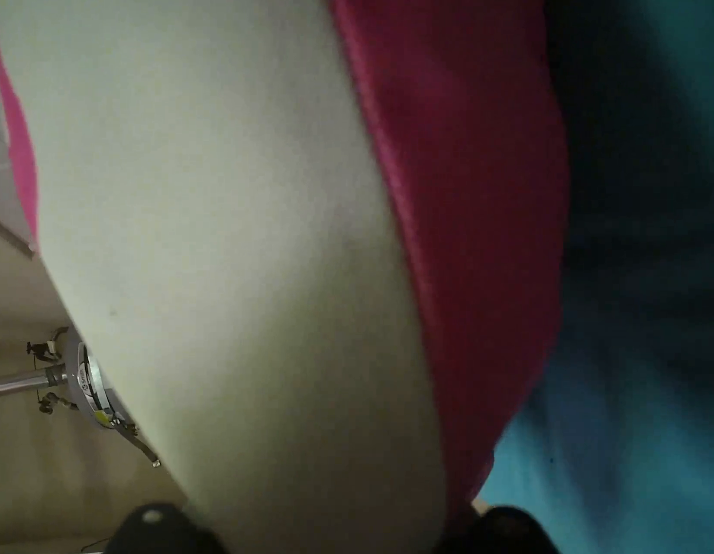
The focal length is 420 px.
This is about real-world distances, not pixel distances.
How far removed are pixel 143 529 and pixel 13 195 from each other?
1693 millimetres

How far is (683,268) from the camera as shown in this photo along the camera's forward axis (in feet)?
0.309

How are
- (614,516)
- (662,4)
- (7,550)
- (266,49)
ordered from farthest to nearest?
(7,550) → (614,516) → (662,4) → (266,49)

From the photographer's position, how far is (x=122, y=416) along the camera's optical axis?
176.6cm

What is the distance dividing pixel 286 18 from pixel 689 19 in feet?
0.289

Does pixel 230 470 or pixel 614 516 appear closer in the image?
pixel 230 470

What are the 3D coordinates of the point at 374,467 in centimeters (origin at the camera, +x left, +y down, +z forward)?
(-0.3, 3.1, 6.6)

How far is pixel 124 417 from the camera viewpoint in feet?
5.813

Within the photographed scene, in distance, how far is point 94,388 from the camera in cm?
172.4

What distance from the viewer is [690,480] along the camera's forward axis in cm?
9.3

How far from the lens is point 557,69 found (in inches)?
4.53

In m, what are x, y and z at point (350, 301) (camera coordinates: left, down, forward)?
(0.001, 0.003, 0.064)

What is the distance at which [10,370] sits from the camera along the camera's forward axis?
2.174 metres

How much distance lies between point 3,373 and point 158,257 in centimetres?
301.4

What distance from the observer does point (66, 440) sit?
6.797ft

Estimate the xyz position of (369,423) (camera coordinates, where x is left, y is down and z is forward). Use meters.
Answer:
(-0.002, 0.023, 0.066)

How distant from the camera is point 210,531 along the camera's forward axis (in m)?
0.067

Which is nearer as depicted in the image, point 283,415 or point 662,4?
point 283,415

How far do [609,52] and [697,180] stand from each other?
1.51 inches

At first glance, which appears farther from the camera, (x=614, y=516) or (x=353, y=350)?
(x=614, y=516)

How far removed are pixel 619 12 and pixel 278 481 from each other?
0.127 m

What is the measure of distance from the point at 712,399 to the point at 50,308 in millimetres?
2516

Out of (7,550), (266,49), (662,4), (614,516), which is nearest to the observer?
(266,49)
